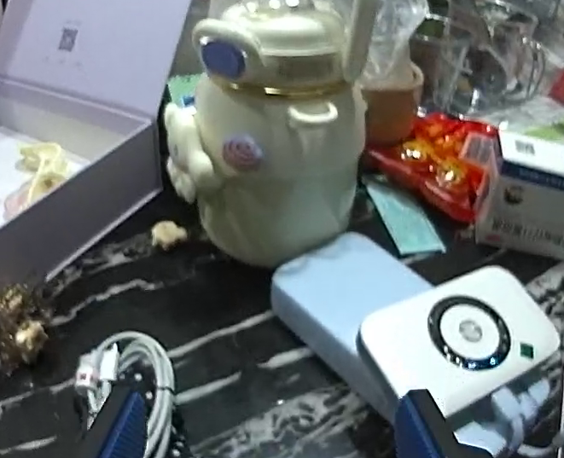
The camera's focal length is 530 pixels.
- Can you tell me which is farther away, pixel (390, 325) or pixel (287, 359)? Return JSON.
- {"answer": "pixel (287, 359)"}
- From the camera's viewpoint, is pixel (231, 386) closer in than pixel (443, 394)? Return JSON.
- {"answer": false}
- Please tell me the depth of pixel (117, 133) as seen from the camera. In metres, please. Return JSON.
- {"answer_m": 0.378}
